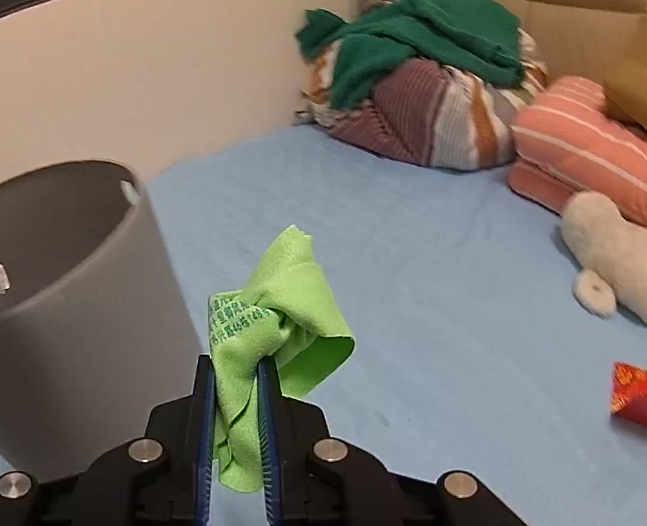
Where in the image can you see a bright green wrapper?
(270,343)

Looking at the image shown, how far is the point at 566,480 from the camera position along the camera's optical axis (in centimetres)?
35.6

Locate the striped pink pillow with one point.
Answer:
(634, 165)

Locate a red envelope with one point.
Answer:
[645, 402]

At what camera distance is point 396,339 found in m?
0.525

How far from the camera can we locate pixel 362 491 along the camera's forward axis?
6.8cm

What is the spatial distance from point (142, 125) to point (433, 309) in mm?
750

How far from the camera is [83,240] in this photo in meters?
0.369

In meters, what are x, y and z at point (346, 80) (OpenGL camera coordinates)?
(0.067, 0.411, -0.905)

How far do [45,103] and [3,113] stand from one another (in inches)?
3.78

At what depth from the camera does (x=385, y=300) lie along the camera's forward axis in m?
0.583

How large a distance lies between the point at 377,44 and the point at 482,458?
0.820m

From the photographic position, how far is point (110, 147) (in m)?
0.851

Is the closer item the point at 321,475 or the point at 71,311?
the point at 321,475

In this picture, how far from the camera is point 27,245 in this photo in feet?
1.122

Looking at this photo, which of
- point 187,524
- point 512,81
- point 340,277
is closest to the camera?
point 187,524

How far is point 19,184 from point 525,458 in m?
0.579

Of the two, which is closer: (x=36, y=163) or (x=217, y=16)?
(x=36, y=163)

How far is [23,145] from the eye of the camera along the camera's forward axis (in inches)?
27.80

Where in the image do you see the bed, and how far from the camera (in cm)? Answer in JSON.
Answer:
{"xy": [441, 317], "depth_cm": 55.3}

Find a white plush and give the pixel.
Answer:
(624,262)

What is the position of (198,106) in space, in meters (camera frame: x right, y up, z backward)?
(-0.293, 0.386, -0.959)
